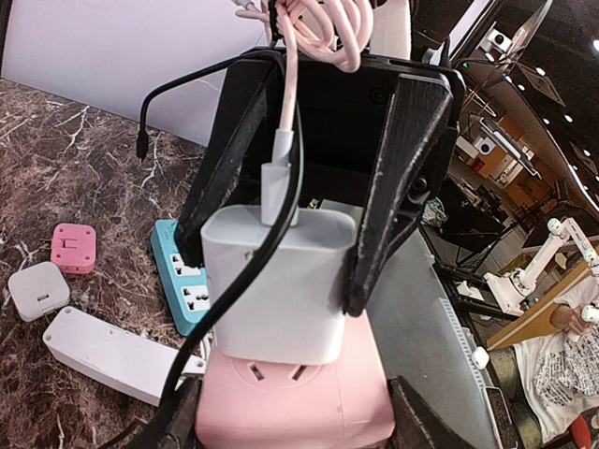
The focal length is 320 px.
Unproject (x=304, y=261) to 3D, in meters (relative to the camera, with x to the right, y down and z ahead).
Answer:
(0.003, 0.009, 0.080)

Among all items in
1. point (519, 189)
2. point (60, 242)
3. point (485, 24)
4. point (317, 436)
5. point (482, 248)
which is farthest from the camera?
point (519, 189)

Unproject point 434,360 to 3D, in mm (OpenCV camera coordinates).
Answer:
(271, 255, 532)

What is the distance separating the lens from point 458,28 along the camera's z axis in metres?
0.585

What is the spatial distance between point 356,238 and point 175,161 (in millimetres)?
556

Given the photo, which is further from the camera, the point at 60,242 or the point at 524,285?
the point at 524,285

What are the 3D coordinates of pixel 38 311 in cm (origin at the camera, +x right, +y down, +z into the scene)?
(-25.6, 8.7, 24.8)

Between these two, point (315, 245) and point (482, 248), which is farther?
point (482, 248)

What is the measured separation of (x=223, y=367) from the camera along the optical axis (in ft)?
0.303

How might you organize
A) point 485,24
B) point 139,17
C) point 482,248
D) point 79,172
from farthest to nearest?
point 482,248
point 485,24
point 139,17
point 79,172

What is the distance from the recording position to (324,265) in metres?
0.080

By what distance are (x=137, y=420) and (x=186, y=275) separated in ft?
0.585

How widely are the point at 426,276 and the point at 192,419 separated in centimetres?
77.1

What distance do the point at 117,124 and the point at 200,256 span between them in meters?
0.603

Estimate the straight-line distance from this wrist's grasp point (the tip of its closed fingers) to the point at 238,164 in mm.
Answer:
77

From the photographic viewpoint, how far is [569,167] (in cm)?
356.3

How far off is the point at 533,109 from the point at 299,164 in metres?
5.542

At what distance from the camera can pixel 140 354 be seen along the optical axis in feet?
0.810

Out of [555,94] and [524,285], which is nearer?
[524,285]

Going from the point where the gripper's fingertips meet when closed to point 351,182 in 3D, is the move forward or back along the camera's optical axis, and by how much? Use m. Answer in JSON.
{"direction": "forward", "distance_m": 0.049}

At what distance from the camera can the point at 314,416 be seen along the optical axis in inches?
3.13

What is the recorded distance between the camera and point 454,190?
332.2 centimetres

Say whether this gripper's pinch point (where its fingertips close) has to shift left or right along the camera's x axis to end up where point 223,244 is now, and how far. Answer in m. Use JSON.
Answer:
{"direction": "left", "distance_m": 0.020}

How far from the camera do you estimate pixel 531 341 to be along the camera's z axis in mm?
798

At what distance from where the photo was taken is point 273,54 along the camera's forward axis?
11.0cm

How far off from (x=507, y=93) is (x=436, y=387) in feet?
16.819

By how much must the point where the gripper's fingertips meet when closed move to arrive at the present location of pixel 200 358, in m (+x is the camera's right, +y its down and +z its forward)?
(-0.102, 0.092, 0.231)
